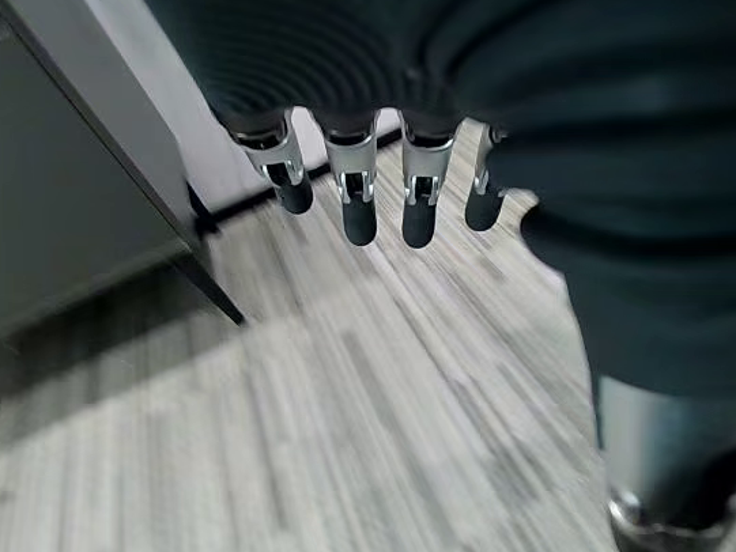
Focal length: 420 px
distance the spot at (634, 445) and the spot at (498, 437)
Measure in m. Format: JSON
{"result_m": 0.482}
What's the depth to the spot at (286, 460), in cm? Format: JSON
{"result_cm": 59.0}
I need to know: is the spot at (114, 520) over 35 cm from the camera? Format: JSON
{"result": true}
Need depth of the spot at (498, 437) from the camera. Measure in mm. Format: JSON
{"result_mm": 533}
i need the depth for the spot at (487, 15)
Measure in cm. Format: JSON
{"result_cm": 4.4}
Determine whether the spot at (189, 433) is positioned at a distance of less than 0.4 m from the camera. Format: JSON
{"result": false}
